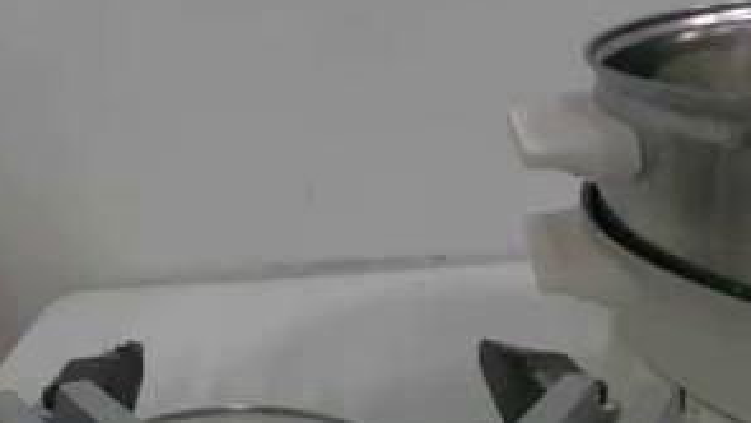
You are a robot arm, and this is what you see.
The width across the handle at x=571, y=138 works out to 4.9 centimeters.
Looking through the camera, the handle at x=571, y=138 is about 34.0 centimeters away.
